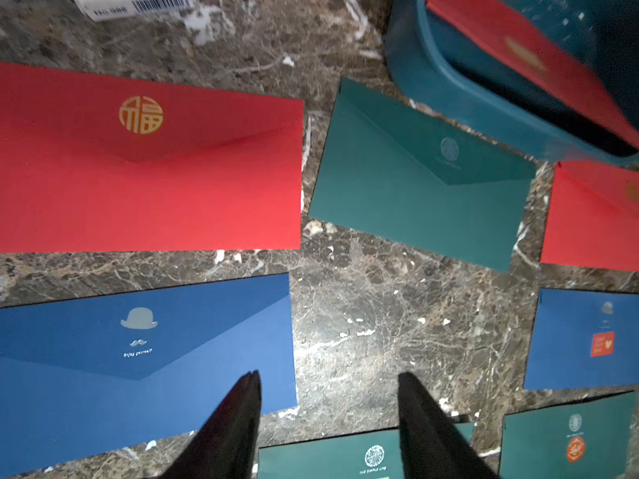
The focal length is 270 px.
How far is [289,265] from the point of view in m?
0.223

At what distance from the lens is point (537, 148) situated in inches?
8.82

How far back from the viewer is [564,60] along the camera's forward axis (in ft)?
0.792

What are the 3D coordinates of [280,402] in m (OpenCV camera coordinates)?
(-0.033, 0.131, 0.234)

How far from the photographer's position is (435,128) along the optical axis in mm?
240

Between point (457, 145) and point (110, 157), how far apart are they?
0.280 metres

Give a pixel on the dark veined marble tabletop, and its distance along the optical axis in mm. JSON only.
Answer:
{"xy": [381, 299], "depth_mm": 248}

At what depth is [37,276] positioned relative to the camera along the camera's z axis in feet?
0.599

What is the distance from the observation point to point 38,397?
0.621ft

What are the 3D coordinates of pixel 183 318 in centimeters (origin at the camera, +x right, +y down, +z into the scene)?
(-10.1, 5.5, 20.4)

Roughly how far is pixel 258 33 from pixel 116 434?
0.300 metres

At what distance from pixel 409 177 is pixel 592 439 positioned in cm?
40.5

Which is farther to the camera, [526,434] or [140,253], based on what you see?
[526,434]

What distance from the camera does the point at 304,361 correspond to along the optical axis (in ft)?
0.776

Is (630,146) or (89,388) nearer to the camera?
(89,388)

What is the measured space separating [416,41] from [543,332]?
0.318 m

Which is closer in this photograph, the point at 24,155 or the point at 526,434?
the point at 24,155

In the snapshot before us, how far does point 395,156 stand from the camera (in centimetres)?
23.5
